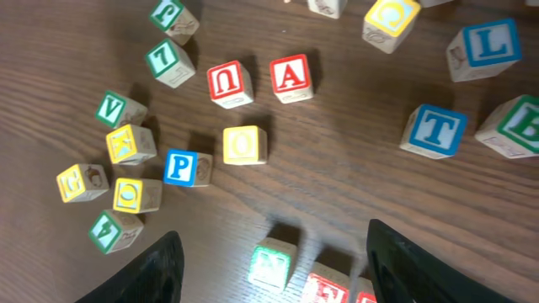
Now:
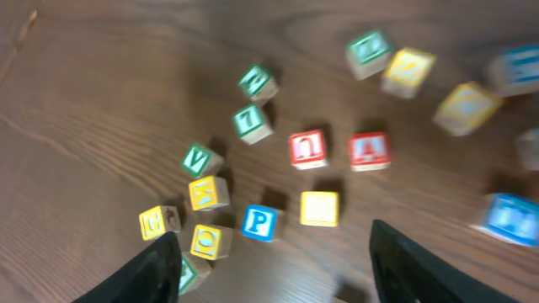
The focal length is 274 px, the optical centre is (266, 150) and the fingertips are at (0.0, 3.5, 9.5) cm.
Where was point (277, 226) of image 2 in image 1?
[201, 169]
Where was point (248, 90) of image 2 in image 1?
[162, 23]
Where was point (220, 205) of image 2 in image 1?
[145, 157]
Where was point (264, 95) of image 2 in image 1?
[183, 30]
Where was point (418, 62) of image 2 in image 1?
out of view
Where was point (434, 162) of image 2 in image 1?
[363, 85]
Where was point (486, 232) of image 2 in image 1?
[414, 150]
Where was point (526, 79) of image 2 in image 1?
out of view
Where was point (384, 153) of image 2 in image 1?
[304, 77]
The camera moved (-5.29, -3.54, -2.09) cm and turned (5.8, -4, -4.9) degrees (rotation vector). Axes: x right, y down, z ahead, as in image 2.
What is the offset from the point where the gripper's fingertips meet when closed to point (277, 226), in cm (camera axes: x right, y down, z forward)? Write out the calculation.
Same point in image 1: (201, 169)
Lens distortion: small
Without the rotation = (201, 169) rotated by (-5.8, 4, 4.9) degrees = (218, 192)
Parallax in x = 218 - 277 = -59 px
Pixels from centre = 218 - 266 = -48 px
Depth = (focal length * move right - pixels from centre * move ahead) / parallax = (274 * (-5.29) - (-48) * (-2.09)) / (-59) = (-1449.46 - 100.32) / (-59) = -1549.78 / (-59) = 26.3 cm
Right of the camera = (x - centre x) * depth / focal length = (277 - 266) * 26.3 / 274 = 1.1 cm
Down from the camera = (y - centre y) * depth / focal length = (226 - 150) * 26.3 / 274 = 7.3 cm
From the fingertips = (right, down, depth) - fingertips = (1.1, 7.3, 26.3) - (0.0, 3.5, 9.5) = (1.1, 3.8, 16.8) cm
Would closing now pinch that exact spot? no
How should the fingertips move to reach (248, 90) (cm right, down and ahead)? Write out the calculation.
Same point in image 1: (162, 23)
Lens distortion: small
Without the rotation = (162, 23) rotated by (-5.8, 4, 4.9) degrees = (196, 51)
Parallax in x = 196 - 248 = -52 px
Pixels from centre = 196 - 266 = -70 px
Depth = (focal length * move right - pixels from centre * move ahead) / parallax = (274 * (-5.29) - (-70) * (-2.09)) / (-52) = (-1449.46 - 146.3) / (-52) = -1595.76 / (-52) = 30.7 cm
Right of the camera = (x - centre x) * depth / focal length = (248 - 266) * 30.7 / 274 = -2.0 cm
Down from the camera = (y - centre y) * depth / focal length = (90 - 150) * 30.7 / 274 = -6.7 cm
From the fingertips = (right, down, depth) - fingertips = (-2.0, -6.7, 30.7) - (0.0, 3.5, 9.5) = (-2.0, -10.2, 21.2) cm
Would closing now pinch that exact spot? no
